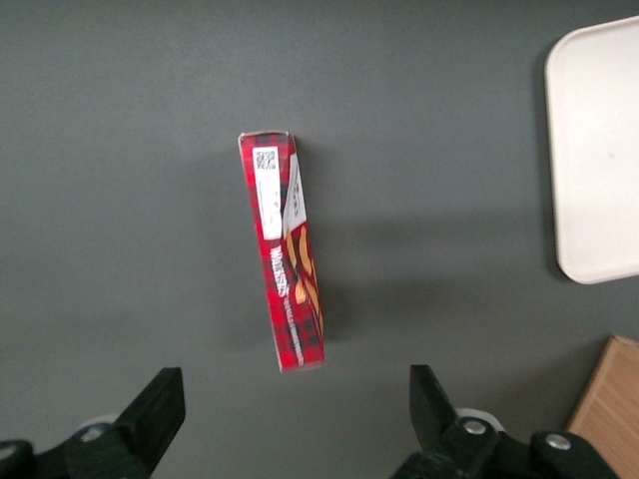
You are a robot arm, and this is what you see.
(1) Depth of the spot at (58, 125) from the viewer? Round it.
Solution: 16 in
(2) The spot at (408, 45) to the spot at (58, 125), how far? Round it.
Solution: 14 in
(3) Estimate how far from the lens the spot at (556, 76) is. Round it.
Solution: 15 in
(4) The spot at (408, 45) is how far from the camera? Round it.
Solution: 15 in
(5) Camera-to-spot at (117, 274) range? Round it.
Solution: 17 in
